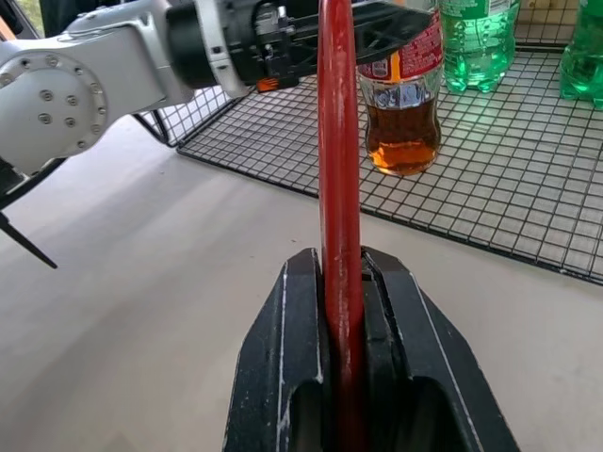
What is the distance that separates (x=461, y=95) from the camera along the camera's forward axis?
1.075ft

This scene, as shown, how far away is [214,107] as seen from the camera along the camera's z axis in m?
0.409

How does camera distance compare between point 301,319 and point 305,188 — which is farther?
point 305,188

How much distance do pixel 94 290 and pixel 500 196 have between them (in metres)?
0.292

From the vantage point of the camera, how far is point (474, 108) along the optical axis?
312 millimetres

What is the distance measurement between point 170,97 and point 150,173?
160 millimetres

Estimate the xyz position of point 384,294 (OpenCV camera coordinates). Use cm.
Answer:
(1.7, 1.4, 7.3)

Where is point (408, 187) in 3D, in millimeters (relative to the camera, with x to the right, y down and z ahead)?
(78, -26, 267)

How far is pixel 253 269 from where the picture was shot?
0.822 ft

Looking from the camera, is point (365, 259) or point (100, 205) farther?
point (100, 205)

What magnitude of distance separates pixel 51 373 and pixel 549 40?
47.4cm

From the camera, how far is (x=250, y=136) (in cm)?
35.7

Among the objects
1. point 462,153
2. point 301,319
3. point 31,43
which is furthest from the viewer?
point 462,153

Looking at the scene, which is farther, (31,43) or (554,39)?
(554,39)

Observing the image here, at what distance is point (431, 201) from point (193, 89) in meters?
0.169

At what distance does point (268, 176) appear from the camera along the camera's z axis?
0.309m

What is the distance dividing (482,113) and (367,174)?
0.114m

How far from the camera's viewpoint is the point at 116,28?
0.193 m

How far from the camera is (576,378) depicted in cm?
16.4

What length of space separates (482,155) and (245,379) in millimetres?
269

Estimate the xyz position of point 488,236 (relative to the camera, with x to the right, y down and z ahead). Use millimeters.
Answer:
(114, 7, 225)

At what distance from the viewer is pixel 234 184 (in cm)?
31.9

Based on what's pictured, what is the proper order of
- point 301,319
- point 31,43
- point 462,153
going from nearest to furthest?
point 301,319 < point 31,43 < point 462,153
